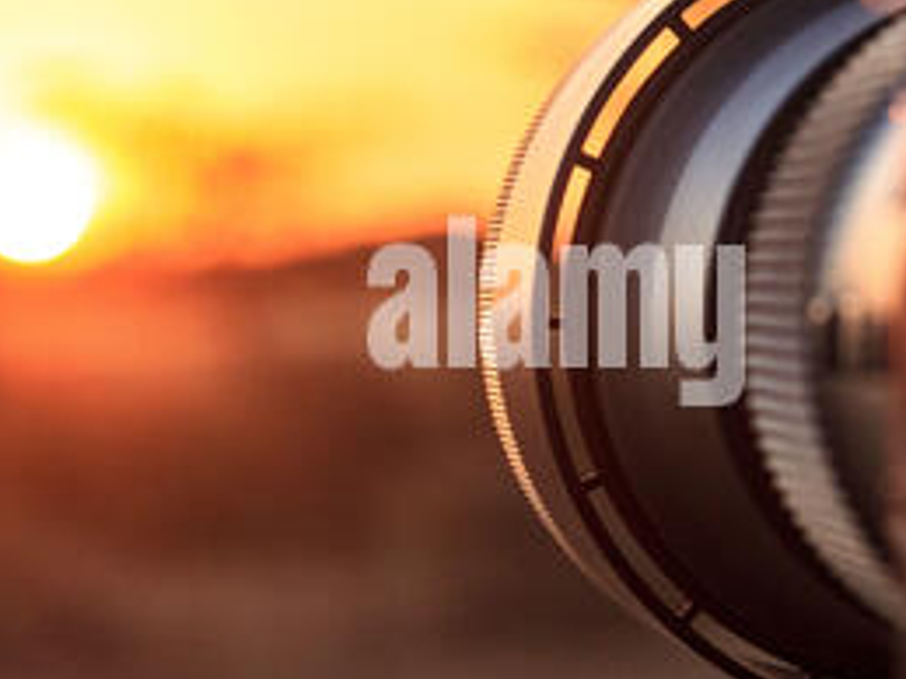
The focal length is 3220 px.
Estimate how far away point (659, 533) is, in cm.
35.0
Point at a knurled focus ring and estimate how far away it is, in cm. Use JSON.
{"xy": [792, 292], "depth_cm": 31.6}
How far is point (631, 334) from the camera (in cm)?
34.4
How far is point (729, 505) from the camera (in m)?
0.337
